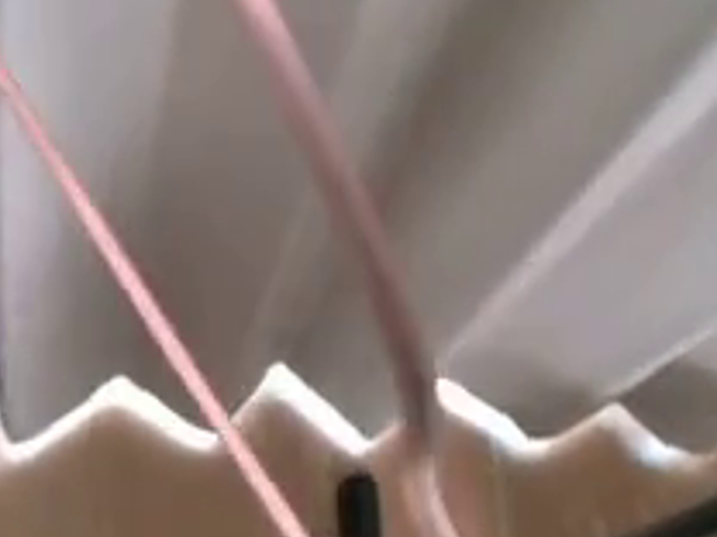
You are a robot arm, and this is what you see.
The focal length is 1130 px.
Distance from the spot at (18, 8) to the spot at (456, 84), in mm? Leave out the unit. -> 308
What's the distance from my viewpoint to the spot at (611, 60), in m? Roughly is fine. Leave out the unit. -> 0.69
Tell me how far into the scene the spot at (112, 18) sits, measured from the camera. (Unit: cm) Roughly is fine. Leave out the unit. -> 61
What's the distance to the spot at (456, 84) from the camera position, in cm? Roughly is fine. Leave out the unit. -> 76
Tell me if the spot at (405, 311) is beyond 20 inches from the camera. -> yes
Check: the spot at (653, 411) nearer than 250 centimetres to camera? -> yes
